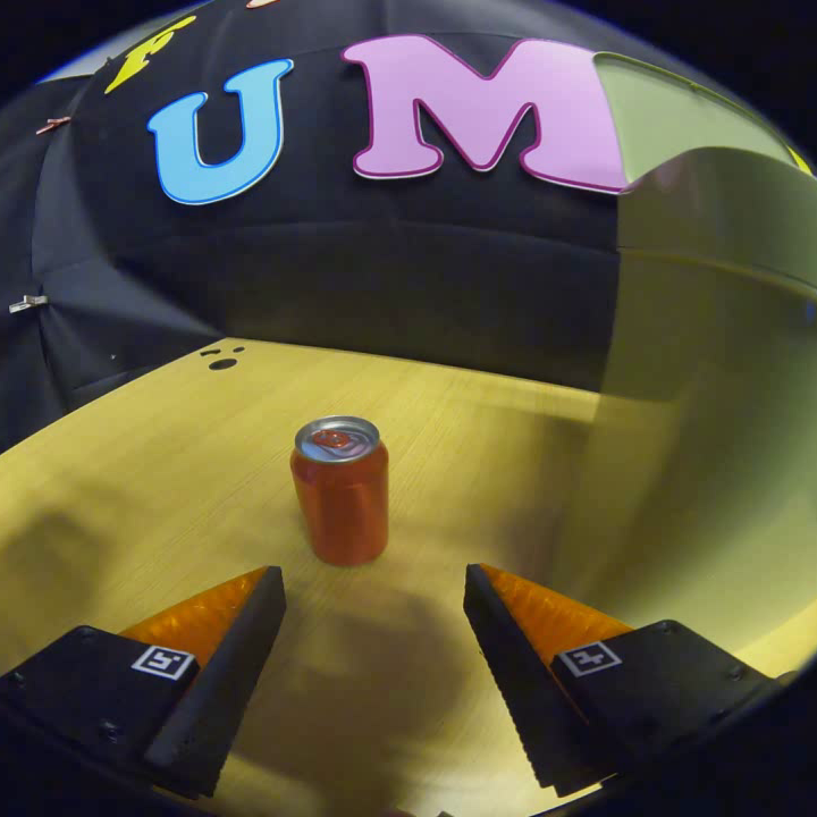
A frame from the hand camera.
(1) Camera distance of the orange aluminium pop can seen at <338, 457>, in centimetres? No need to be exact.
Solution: Roughly 20 centimetres
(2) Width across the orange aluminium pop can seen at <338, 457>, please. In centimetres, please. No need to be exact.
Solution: Roughly 6 centimetres
